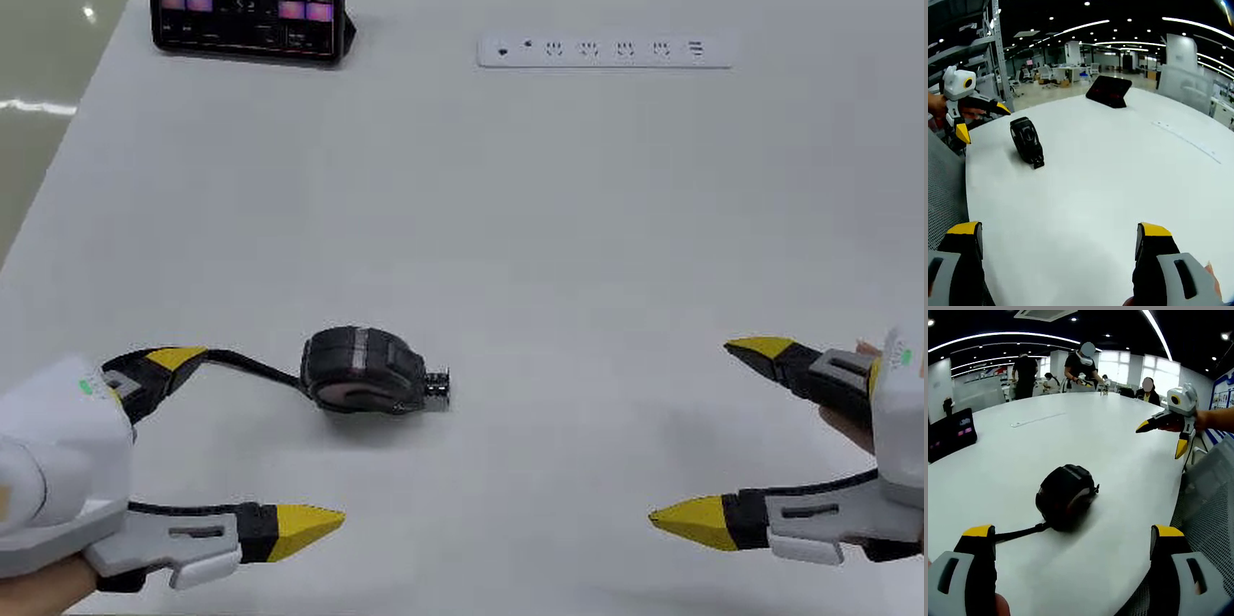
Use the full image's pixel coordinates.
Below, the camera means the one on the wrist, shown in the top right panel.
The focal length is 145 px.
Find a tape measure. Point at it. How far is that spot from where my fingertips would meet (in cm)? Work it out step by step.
Where the fingertips would meet: at (1064, 218), depth ≈ 12.5 cm
Tape measure: at (1027, 139), depth ≈ 28.8 cm
Forward = object depth − fingertip depth = 28.8 − 12.5 = 16.3 cm
Right of the fingertips ≈ -7.0 cm
Down from the fingertips ≈ -8.7 cm
Total distance = √(forward² + right² + down²) = √(16.3² + (-7.0)² + (-8.7)²) = 19.8 cm
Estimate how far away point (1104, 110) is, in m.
0.53
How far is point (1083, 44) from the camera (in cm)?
488.4
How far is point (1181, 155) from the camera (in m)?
0.27
